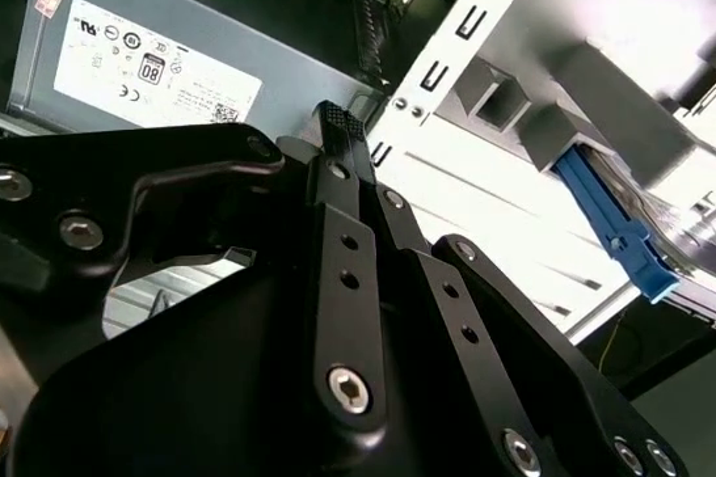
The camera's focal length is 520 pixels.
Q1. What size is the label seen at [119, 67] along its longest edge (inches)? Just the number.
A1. 3.0

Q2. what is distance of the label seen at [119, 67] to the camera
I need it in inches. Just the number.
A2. 8.2

